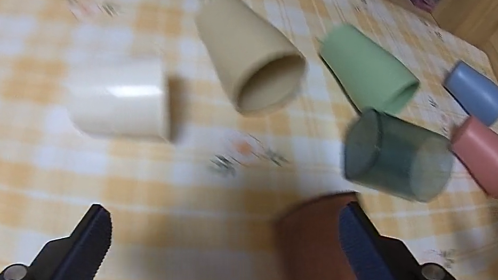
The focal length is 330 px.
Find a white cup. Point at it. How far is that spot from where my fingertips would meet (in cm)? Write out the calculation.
Where the fingertips would meet: at (222, 201), depth ≈ 13.1 cm
White cup: at (113, 97), depth ≈ 20.7 cm
Ahead = object depth - fingertip depth = 20.7 - 13.1 = 7.6 cm
Right of the fingertips ≈ -7.2 cm
Down from the fingertips ≈ -4.7 cm
Straight-line distance = √(ahead² + right² + down²) = √(7.6² + (-7.2)² + (-4.7)²) = 11.5 cm
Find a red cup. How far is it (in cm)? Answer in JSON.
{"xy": [496, 165], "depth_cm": 30.4}
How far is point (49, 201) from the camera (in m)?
0.202
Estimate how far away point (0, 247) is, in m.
0.172
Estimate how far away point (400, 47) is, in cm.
46.9
